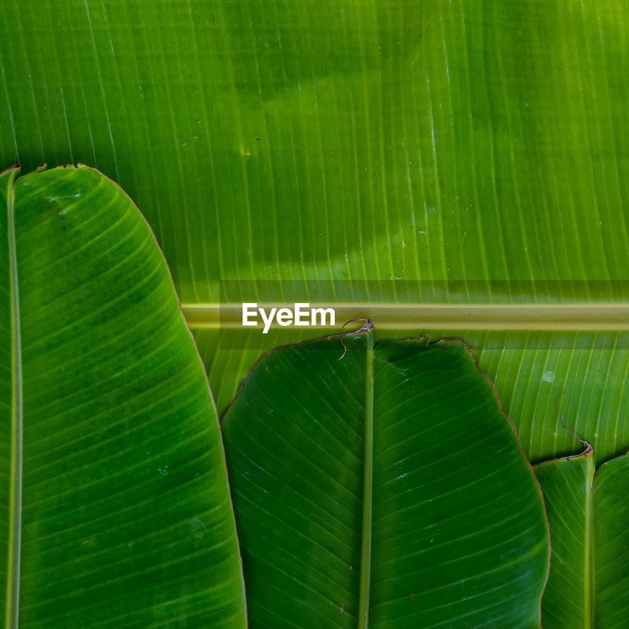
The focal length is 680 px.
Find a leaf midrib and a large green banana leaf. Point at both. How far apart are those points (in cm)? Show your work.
Leaf midrib: pixel (495, 316), depth: about 62.9 cm
Large green banana leaf: pixel (381, 488), depth: about 57.3 cm
Offset across the image: about 18.0 cm
Depth offset = 62.9 - 57.3 = 5.6 cm
Straight-line distance = sqrt(offset across the image^2 + depth offset^2) = sqrt(18.0^2 + 5.6^2) = 18.9 cm
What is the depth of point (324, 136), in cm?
61.5
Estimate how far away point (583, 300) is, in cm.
62.8
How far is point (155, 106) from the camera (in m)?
0.604
